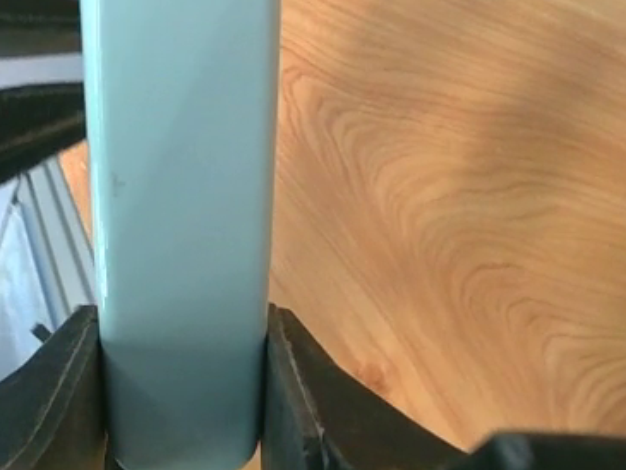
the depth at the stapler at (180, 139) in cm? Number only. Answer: 10.7
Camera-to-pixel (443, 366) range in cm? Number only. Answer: 21.8
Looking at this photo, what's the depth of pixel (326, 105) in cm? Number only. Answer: 27.9
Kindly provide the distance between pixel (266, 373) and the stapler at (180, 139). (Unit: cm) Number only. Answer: 4.1
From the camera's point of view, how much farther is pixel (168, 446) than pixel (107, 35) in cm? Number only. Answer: 2.4
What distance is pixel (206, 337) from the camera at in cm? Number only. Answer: 11.8
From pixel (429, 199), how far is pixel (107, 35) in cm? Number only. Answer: 14.8
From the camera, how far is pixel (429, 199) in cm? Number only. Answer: 23.2
